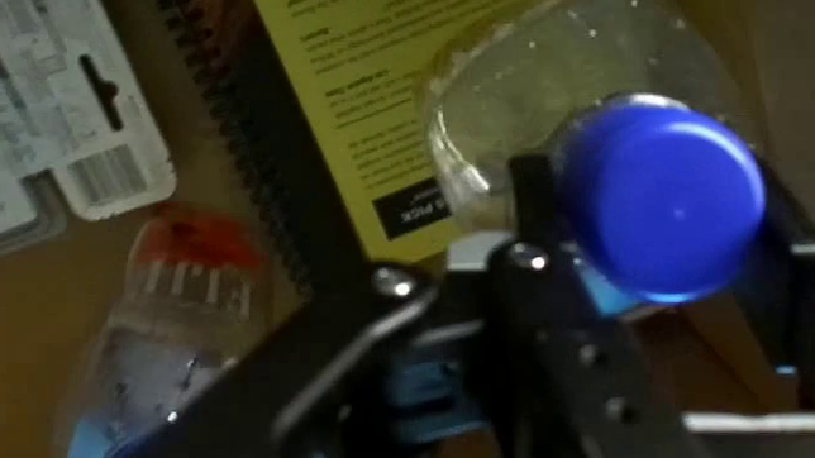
1. Looking at this photo, what's the depth of the blue cap located at [662, 201]? Roughly is fine.
Around 6 inches
2. width check, the blue cap located at [662, 201] vs 1.6 inches: is it wider
Nope
